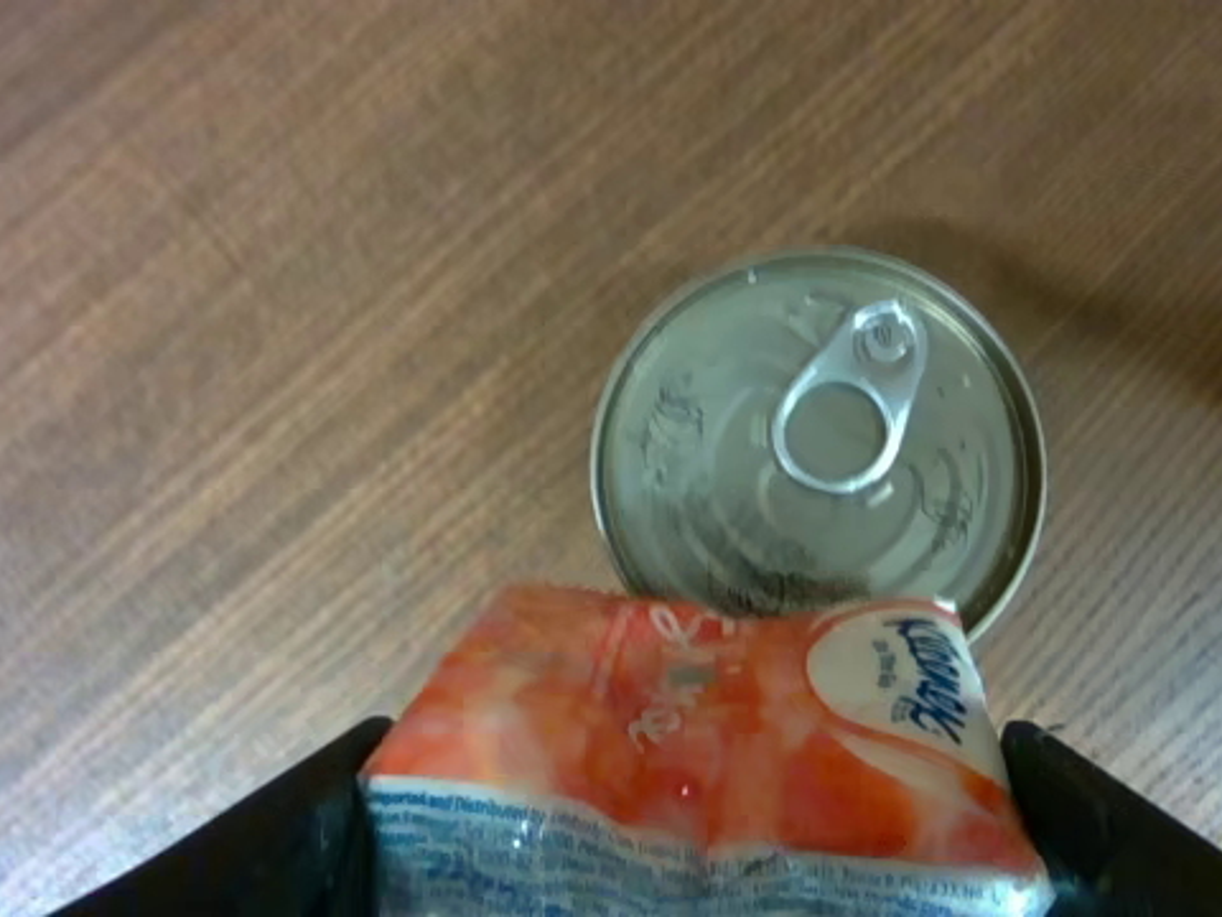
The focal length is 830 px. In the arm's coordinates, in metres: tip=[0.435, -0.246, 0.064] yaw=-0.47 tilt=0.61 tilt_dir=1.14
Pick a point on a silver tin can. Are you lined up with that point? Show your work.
Silver tin can: at (813, 518)
Spot straight below the gripper: (711, 692)
Error right in the image ≈ 0.020 m
Error up in the image ≈ 0.034 m
Image right, in the arm's axes = (cos(yaw), sin(yaw)) = (cos(-0.47), sin(-0.47)) = (0.892, -0.453)
Image up, in the arm's axes = (-sin(yaw), cos(yaw)) = (0.453, 0.892)
Move = error right × image right + error up × image up = 0.020 × (0.892, -0.453) + 0.034 × (0.453, 0.892) = (0.033, 0.021) m
Goal = tip + move = (0.435, -0.246) + (0.033, 0.021) = (0.468, -0.225) m
Length of the move = √(0.033² + 0.021²) = 0.039 m
Lined up (within 0.02 m)? 0.039 ≥ 0.02, so no
